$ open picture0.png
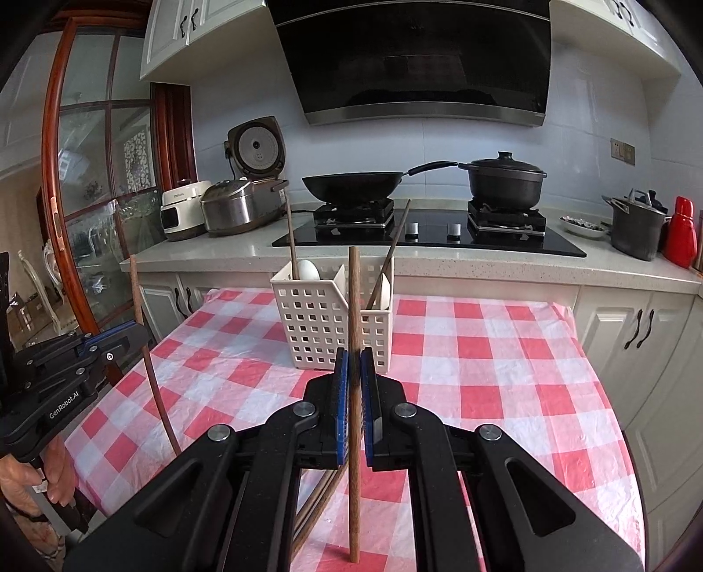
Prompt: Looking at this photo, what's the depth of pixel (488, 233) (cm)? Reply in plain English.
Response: Roughly 64.4 centimetres from the viewpoint.

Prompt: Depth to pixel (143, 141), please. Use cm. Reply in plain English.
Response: Roughly 96.1 centimetres.

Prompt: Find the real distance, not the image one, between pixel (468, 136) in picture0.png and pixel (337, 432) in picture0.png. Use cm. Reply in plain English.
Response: Roughly 111.1 centimetres.

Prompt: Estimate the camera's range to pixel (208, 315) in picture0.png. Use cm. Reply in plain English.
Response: Looks like 56.8 centimetres.

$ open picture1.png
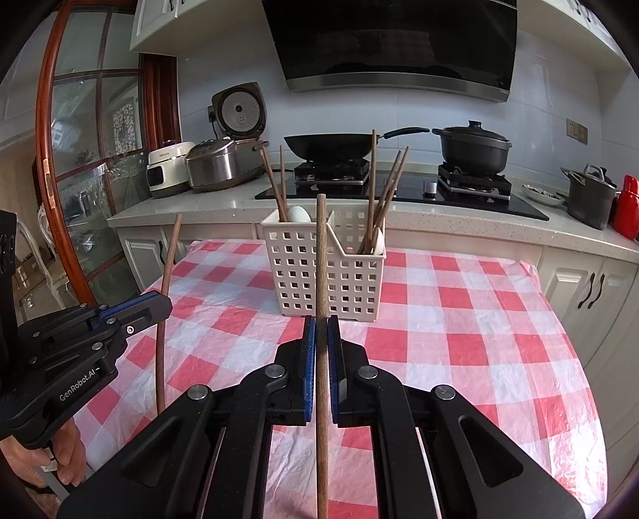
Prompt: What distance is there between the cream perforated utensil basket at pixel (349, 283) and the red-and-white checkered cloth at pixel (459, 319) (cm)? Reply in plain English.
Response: About 18.3 centimetres.

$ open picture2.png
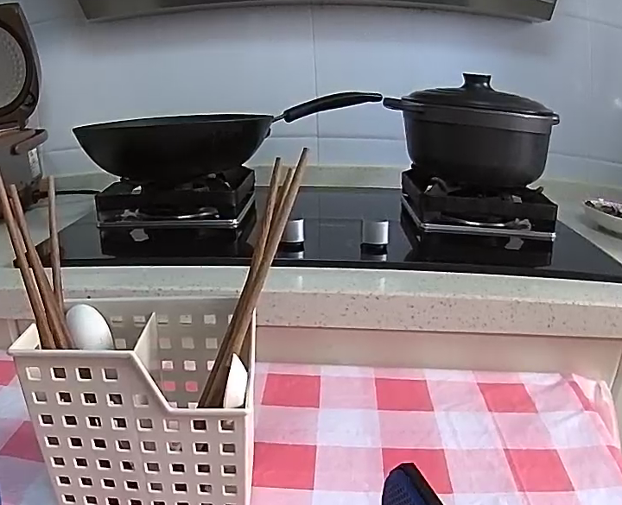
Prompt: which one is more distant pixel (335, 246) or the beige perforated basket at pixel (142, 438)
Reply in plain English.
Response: Looks like pixel (335, 246).

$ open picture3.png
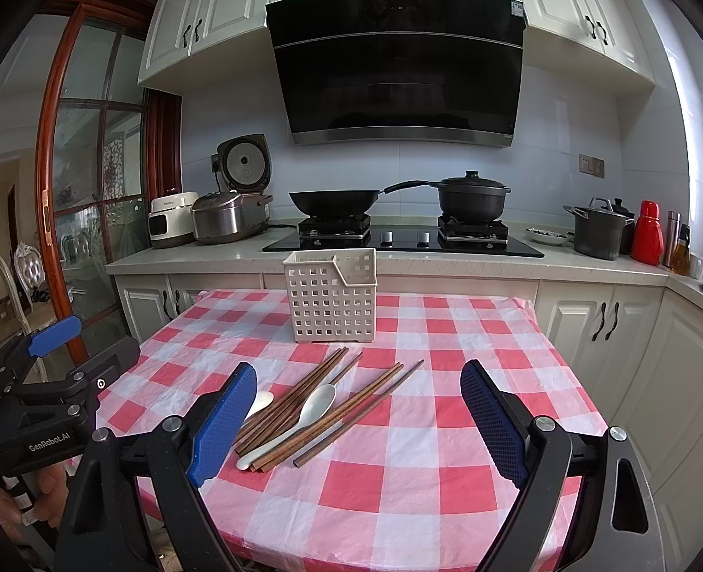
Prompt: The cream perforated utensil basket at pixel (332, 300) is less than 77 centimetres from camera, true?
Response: Yes

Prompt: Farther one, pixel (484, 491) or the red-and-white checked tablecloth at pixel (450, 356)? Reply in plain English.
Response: The red-and-white checked tablecloth at pixel (450, 356) sits farther back.

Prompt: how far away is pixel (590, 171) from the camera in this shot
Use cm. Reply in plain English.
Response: It's roughly 93.8 centimetres from the lens.

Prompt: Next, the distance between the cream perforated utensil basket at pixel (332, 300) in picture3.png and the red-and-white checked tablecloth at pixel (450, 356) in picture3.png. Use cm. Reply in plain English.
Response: Just about 21.2 centimetres.

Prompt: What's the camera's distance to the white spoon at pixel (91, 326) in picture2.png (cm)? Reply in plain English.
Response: Approximately 35.0 centimetres.

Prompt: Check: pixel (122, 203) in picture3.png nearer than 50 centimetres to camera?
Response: No

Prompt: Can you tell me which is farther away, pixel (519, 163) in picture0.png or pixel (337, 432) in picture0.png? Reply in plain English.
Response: Pixel (519, 163) in picture0.png is further away.

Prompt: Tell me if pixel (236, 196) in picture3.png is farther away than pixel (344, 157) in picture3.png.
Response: No

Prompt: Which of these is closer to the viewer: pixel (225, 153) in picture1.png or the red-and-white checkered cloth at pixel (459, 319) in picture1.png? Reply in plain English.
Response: The red-and-white checkered cloth at pixel (459, 319) in picture1.png is nearer the lens.

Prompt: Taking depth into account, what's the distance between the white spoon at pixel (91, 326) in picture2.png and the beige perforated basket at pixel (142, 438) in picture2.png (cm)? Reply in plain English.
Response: Roughly 9.3 centimetres.

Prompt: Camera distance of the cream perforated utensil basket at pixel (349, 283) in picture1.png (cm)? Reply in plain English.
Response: Its depth is about 31.1 centimetres.

